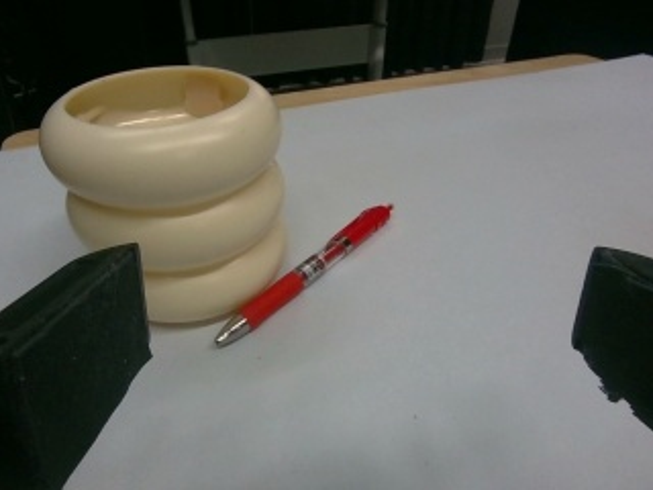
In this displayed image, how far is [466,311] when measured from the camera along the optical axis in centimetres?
22.9

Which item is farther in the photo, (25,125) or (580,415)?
(25,125)

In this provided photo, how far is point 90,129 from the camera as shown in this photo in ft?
0.543

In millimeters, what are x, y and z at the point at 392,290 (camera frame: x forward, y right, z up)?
(240, 36, -25)

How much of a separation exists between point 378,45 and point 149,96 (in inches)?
70.40

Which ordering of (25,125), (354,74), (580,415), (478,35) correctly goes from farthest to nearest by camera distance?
(478,35), (354,74), (25,125), (580,415)

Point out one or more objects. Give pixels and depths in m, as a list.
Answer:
- pen (307, 274): 0.236 m

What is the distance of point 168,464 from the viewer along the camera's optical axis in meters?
0.165

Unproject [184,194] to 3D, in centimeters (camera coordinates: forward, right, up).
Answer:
(17.3, -5.6, 2.0)

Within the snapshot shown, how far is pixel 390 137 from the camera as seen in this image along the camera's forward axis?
0.397 meters

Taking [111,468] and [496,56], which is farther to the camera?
[496,56]

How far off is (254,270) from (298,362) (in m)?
0.049

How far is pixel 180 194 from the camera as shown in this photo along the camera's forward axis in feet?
0.567

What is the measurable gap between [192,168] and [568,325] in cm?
19.3

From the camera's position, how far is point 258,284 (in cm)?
22.1

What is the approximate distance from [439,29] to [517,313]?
242.6 centimetres

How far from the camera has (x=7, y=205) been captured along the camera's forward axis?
30.3 centimetres

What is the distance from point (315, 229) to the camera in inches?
11.22
